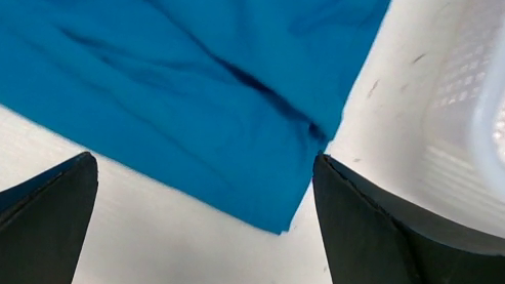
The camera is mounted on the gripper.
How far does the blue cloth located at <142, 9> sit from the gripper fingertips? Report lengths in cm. The gap is 17.3 centimeters.
